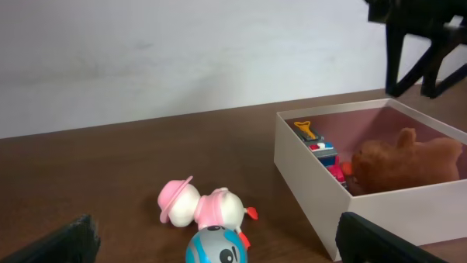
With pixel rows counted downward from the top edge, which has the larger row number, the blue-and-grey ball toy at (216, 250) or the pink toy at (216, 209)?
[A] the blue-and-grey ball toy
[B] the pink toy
A
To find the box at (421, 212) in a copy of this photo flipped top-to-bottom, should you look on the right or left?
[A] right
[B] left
A
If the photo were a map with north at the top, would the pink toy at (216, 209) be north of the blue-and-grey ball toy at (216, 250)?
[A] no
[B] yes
B
